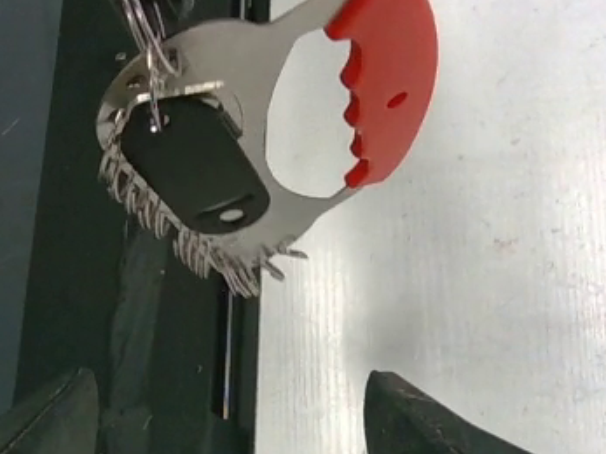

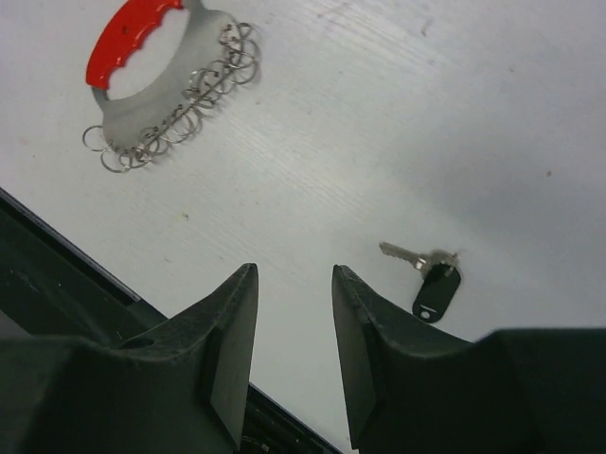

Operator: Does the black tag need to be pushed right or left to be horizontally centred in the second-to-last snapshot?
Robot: right
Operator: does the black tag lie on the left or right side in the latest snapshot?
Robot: right
